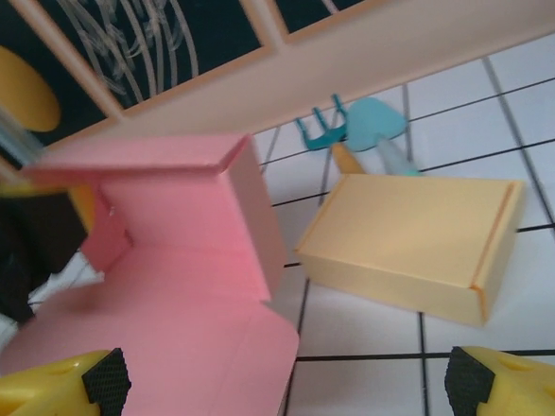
Is the yellow box @ (420, 243) to the left or right of the pink box @ (184, 241) in the image? Answer: right
Does the gripper overshoot the pink box @ (184, 241) with its fingertips when it advances 13 inches in its pointing direction? Answer: yes
Would advancing the gripper 4 inches along its pointing direction leave the fingertips short of the point level with the yellow box @ (420, 243)? Answer: yes
